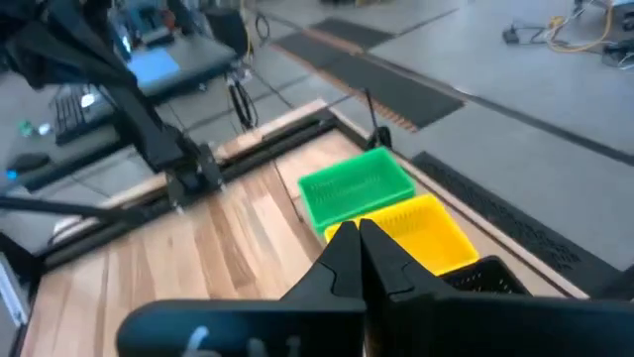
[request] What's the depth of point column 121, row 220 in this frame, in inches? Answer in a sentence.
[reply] The z-distance from the camera to point column 121, row 220 is 27.7 inches.
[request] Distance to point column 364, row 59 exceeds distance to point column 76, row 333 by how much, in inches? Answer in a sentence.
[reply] From the camera, point column 364, row 59 is more distant than point column 76, row 333 by 100.5 inches.
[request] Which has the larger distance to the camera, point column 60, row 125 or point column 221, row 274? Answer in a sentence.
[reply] Of point column 60, row 125 and point column 221, row 274, the one farther from the camera is point column 60, row 125.
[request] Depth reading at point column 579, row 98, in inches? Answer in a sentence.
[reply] From the viewpoint of this photo, point column 579, row 98 is 79.0 inches away.
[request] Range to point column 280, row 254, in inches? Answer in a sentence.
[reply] The camera is separated from point column 280, row 254 by 22.3 inches.
